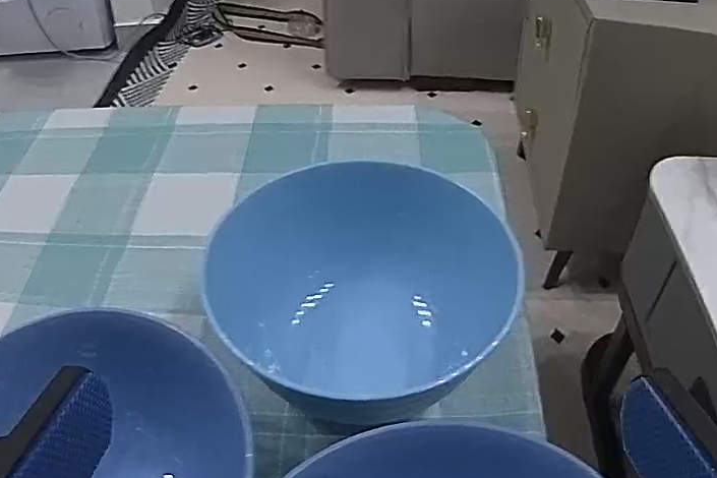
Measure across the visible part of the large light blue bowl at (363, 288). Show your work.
Real size ~ 15.6 cm
Opposite edges: (264, 377), (457, 185)
Size in the image = sqrt((457 - 264)**2 + (377 - 185)**2) = 272 px
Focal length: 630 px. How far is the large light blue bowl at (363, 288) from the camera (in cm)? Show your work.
Distance = focal length * real size / size in the image = 630 * 15.6 / 272 = 36.1 cm
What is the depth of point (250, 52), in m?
1.616
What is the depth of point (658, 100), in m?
0.706
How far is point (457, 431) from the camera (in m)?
0.246
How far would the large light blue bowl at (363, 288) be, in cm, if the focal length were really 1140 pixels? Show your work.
Distance = focal length * real size / size in the image = 1140 * 15.6 / 272 = 65.4 cm
